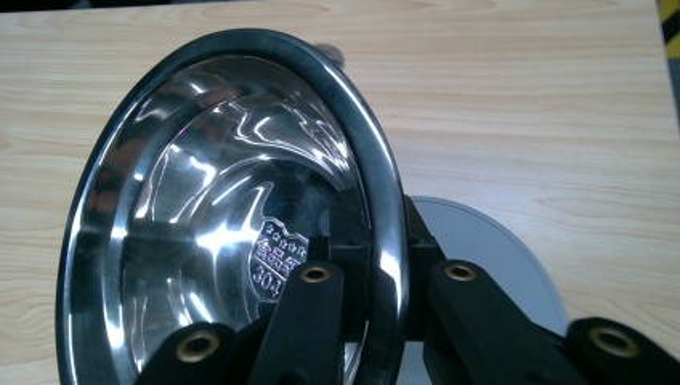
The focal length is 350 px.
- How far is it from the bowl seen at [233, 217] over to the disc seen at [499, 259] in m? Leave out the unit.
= 0.152
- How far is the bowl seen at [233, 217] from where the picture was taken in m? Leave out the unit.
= 0.135
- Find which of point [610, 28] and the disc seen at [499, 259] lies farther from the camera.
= point [610, 28]
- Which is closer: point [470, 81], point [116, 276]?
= point [116, 276]
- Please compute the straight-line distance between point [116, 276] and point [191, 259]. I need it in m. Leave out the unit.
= 0.025
